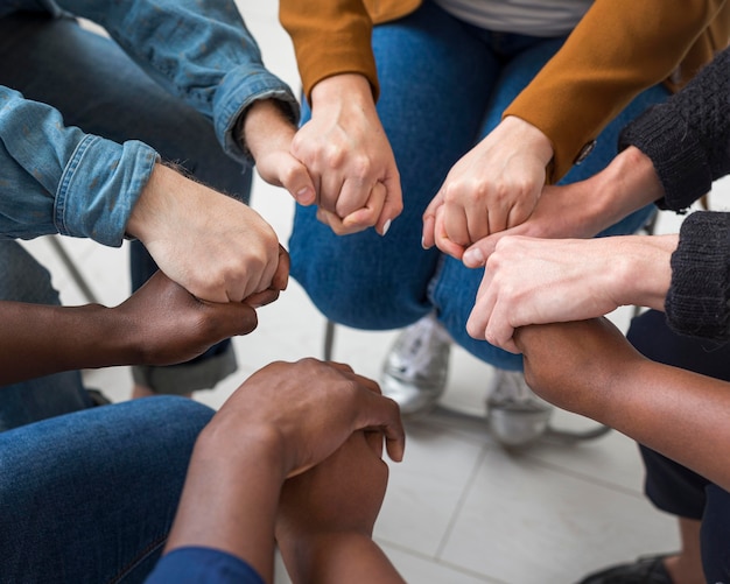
the rolled-up denim cuff near [187, 374] observed depth (feet): 7
point [455, 315] observed depth (feet): 6
point [687, 184] observed depth (feet): 6
point [332, 399] observed depth (feet): 5
point [345, 26] observed depth (feet): 6
3D dist the rolled-up denim cuff near [187, 374] to point [687, 184] (feet): 3
